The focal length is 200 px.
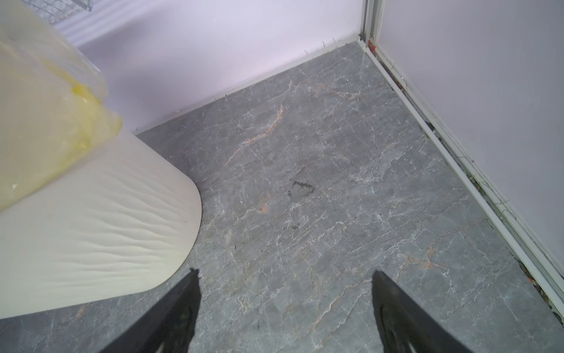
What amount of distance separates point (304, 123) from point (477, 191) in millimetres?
297

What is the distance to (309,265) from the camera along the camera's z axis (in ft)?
0.998

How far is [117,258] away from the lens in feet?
0.776

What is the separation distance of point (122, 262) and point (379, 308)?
29.6 centimetres

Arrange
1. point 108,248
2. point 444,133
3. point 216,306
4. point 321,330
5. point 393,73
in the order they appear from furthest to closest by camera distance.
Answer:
point 393,73 > point 444,133 > point 216,306 > point 321,330 > point 108,248

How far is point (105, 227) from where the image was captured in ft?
0.700

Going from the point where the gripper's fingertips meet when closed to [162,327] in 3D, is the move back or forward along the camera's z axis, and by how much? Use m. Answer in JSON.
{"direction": "back", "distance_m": 0.026}

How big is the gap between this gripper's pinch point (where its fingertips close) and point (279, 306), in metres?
0.242

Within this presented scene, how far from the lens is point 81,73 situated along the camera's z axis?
19.5 cm

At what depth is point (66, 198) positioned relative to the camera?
0.583 ft

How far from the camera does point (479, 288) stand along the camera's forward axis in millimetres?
249

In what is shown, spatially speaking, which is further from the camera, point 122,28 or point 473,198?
point 122,28

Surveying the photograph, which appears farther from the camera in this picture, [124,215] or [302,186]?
[302,186]

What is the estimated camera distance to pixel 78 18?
356 millimetres

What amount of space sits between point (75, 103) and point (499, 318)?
490 mm

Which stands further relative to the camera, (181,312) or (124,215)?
(124,215)

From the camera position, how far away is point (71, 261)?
0.196 metres

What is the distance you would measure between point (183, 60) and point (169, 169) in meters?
0.266

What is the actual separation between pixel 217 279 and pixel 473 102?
482 millimetres

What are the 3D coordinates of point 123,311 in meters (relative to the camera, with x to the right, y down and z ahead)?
(-0.283, 0.232, 0.345)

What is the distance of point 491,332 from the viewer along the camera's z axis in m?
0.231

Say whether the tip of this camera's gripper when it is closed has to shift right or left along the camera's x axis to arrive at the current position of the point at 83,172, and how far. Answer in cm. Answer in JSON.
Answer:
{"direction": "left", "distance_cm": 19.1}

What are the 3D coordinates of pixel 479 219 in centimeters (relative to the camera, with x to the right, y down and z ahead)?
(27.1, 6.5, 27.6)

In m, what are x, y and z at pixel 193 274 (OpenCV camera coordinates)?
(-0.042, 0.045, 0.091)

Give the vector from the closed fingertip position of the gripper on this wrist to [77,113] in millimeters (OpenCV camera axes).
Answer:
(-177, -95, 74)

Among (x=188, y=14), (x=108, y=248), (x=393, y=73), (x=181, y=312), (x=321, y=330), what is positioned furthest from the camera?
(x=393, y=73)

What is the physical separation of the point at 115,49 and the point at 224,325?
52.8 centimetres
